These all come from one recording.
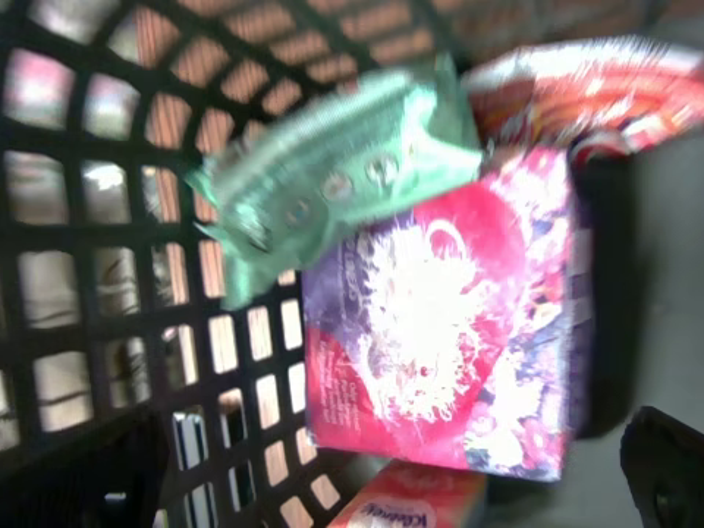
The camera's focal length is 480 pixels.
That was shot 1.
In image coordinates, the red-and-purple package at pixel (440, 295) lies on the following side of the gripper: right.
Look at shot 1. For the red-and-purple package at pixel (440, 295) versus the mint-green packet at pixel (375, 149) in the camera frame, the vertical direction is down.
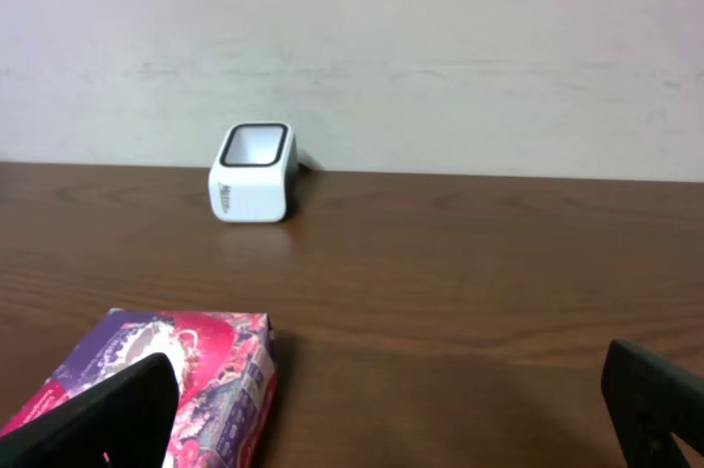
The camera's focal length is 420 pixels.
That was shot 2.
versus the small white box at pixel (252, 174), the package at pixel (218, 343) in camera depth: closer
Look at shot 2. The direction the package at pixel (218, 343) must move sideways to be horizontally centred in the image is right.
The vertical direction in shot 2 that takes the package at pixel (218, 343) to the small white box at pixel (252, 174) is up.
